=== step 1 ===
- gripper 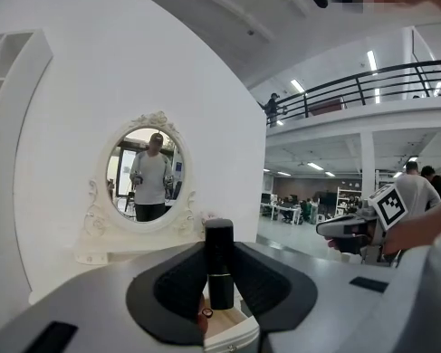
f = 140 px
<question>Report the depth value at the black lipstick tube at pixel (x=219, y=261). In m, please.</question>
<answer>0.10 meters</answer>
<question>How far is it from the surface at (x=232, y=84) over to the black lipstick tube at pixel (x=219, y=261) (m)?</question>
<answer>1.36 meters</answer>
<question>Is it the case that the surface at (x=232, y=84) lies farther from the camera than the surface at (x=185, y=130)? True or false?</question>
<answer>True</answer>
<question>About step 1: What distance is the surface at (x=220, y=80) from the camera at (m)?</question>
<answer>1.02 meters</answer>
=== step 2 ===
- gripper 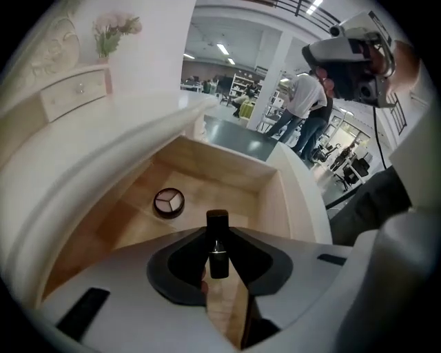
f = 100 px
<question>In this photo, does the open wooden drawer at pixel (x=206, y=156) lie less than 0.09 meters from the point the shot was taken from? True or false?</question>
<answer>False</answer>
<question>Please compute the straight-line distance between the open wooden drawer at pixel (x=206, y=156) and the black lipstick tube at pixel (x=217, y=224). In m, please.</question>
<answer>0.12 meters</answer>
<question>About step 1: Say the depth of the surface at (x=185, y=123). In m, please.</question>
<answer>0.85 meters</answer>
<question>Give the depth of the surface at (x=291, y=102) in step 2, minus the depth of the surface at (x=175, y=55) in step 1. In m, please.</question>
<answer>0.52 meters</answer>
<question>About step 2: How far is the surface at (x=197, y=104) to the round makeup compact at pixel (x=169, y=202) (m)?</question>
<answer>0.17 meters</answer>
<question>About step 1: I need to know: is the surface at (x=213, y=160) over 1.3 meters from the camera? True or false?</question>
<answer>False</answer>
